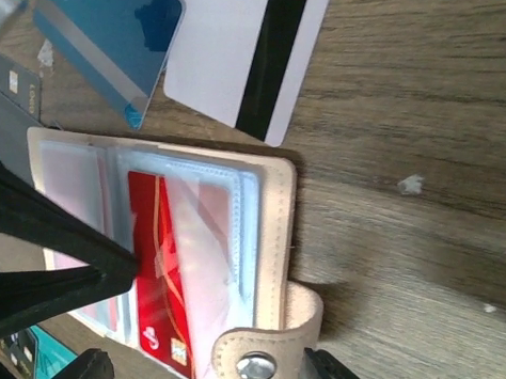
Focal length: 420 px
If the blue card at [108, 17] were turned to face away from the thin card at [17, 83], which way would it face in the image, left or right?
right

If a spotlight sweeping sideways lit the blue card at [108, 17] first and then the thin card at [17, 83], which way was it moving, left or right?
left

